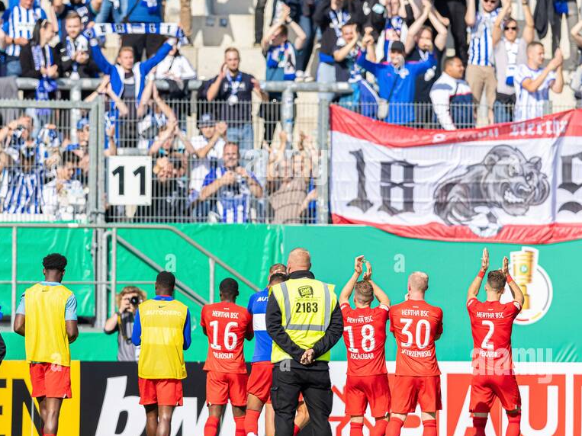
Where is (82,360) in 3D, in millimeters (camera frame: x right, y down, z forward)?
(-2140, 1470, 18650)

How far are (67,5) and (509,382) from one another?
8429mm

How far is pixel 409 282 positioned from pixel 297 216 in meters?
3.89

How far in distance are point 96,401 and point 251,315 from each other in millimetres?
2677

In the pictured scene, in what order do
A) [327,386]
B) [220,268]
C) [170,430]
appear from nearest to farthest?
[327,386] < [170,430] < [220,268]

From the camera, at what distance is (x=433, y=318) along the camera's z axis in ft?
53.8

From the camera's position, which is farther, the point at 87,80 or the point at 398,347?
the point at 87,80

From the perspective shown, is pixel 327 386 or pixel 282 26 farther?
pixel 282 26

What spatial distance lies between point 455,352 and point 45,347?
18.8 feet

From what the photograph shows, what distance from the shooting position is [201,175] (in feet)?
64.8

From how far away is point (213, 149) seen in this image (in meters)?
19.5

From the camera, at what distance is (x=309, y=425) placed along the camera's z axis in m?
18.4

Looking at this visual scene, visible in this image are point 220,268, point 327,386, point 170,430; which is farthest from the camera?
point 220,268

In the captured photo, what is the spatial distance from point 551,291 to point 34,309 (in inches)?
273

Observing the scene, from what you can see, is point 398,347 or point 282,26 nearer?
point 398,347

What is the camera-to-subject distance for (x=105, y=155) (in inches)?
767

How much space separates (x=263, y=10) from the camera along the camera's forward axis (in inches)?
906

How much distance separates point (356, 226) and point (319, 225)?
439 mm

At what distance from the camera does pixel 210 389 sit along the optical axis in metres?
16.8

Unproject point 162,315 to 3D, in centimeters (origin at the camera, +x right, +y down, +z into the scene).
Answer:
(-116, 88, 1638)

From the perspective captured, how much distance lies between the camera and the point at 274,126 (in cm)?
1954

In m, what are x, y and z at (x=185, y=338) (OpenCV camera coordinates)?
(-0.96, 1.09, 16.49)

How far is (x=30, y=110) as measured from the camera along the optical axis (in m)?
19.3
